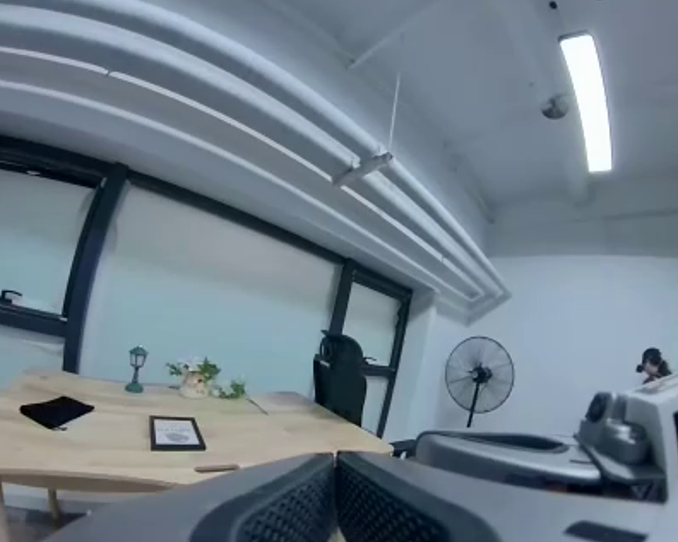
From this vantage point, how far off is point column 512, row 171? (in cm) The estimated depth of point column 512, row 171 from the camera is 255.0 cm.
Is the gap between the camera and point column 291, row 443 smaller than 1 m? yes
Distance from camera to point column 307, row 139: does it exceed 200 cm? no
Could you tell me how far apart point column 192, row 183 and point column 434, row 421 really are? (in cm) The vector from point column 192, row 183 to point column 434, row 421 has a length of 303.6 cm.
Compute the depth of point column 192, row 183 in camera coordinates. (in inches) The camera is separated from point column 192, row 183 by 51.3 in.
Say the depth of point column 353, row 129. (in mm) Looking through the camera, point column 353, row 129 is about 1102 mm away.
